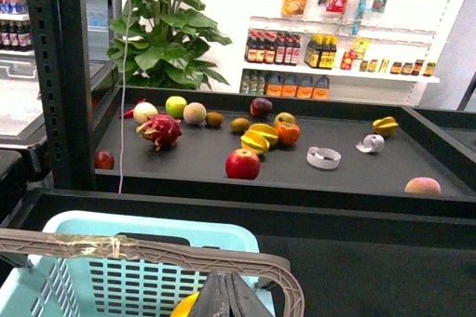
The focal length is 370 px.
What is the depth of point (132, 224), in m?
0.52
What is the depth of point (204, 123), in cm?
138.7
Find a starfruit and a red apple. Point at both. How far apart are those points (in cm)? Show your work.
Starfruit: pixel (384, 126), depth ≈ 139.0 cm
Red apple: pixel (243, 164), depth ≈ 101.3 cm
Difference in the image plane ≈ 62.2 cm
Depth difference = 139.0 - 101.3 = 37.7 cm
Total distance = √(difference in the image plane² + depth difference²) = √(62.2² + 37.7²) = 72.7 cm
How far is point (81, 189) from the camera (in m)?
0.86
